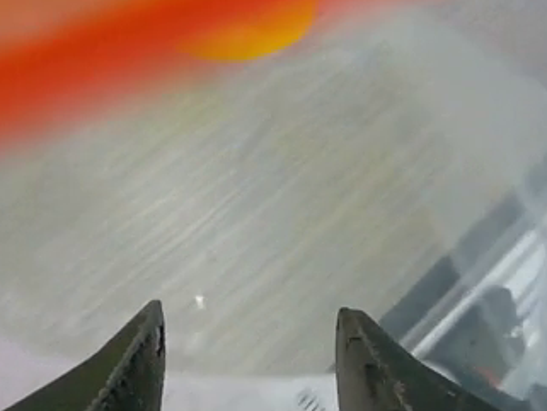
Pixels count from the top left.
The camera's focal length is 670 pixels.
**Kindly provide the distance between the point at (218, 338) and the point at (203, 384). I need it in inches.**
roughly 1.0 inches

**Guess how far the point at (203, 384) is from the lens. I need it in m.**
roughly 0.348 meters

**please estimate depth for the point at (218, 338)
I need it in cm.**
roughly 34.8 centimeters

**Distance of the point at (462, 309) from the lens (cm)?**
roughly 46.6 centimeters

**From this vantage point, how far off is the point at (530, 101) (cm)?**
roughly 47.1 centimeters

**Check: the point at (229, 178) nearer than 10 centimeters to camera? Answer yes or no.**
no

